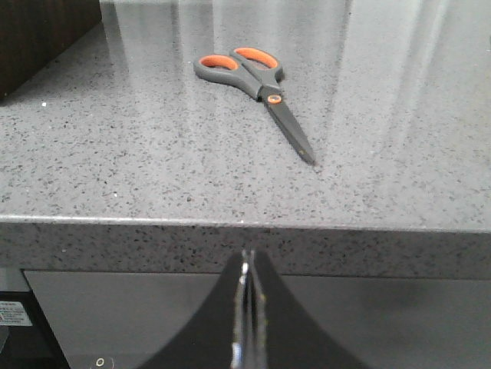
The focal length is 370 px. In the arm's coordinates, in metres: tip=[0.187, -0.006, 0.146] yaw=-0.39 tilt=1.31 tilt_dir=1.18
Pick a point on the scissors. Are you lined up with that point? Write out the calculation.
Scissors: at (238, 71)
Spot straight below the gripper: (251, 354)
Offset right in the picture ≈ -0.005 m
Offset up in the picture ≈ 0.254 m
Picture right, in the arm's axes = (cos(yaw), sin(yaw)) = (cos(-0.39), sin(-0.39)) = (0.925, -0.380)
Picture up, in the arm's axes = (-sin(yaw), cos(yaw)) = (0.380, 0.925)
Move = offset right × picture right + offset up × picture up = -0.005 × (0.925, -0.380) + 0.254 × (0.380, 0.925) = (0.092, 0.237) m
Target = tip + move = (0.187, -0.006) + (0.092, 0.237) = (0.279, 0.231) m
Length of the move = √(0.092² + 0.237²) = 0.254 m
Lined up (within 0.02 m)? 0.254 ≥ 0.02, so no
